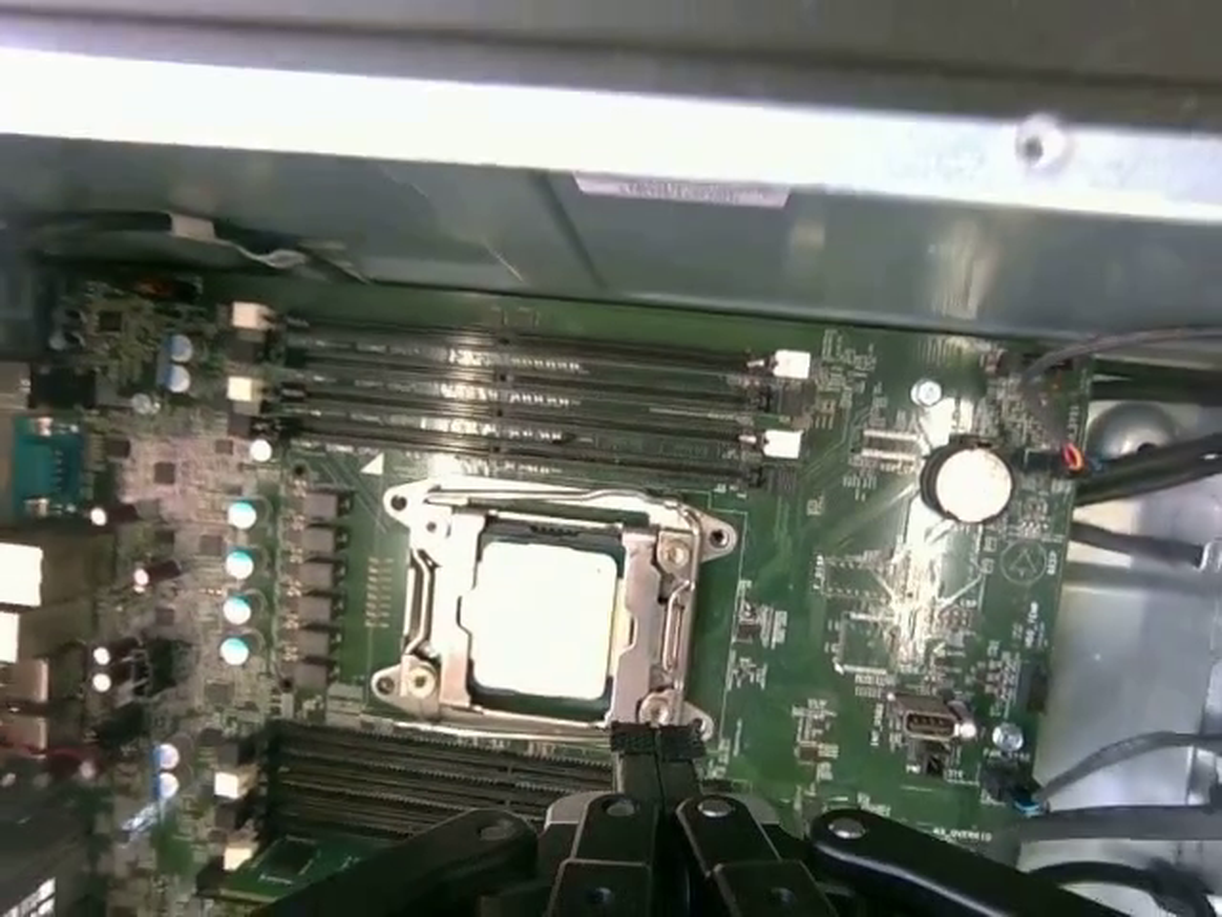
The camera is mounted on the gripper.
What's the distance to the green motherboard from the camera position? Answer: 8.5 inches
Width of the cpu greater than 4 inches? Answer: nope
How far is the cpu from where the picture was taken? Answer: 8.5 inches
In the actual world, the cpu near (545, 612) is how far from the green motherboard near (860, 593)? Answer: 3.6 inches
